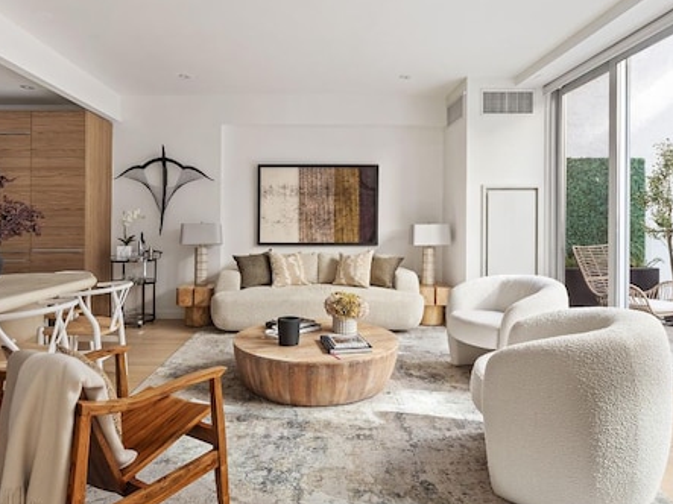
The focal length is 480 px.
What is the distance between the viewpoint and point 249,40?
404cm

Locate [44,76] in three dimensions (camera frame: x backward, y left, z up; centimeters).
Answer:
(-412, 260, 156)

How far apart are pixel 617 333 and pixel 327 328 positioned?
2.11m

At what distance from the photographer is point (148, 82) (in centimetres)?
526

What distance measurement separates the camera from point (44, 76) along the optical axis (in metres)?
4.12

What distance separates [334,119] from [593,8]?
2.99 meters

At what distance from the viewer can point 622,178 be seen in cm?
403

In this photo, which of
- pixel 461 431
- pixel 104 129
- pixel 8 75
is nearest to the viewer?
pixel 461 431

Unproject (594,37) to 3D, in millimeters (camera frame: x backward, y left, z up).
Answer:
(-3798, -2041, 1707)

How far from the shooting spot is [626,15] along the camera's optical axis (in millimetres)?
3414

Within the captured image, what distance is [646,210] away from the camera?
379 cm

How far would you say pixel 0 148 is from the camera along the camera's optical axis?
515cm

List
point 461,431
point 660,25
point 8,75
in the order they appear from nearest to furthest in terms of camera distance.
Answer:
1. point 461,431
2. point 660,25
3. point 8,75

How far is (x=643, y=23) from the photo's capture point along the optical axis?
11.8ft

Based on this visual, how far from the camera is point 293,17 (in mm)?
3593

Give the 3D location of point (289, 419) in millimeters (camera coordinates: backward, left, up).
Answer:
(-2814, 279, -977)

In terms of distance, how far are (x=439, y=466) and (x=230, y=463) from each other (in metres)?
0.99

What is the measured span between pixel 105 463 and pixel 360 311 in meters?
2.13

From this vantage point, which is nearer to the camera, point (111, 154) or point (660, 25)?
point (660, 25)

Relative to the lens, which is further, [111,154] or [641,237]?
[111,154]

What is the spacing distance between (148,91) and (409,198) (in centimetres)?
346

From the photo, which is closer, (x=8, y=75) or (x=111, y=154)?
(x=8, y=75)

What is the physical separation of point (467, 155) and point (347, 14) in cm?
226
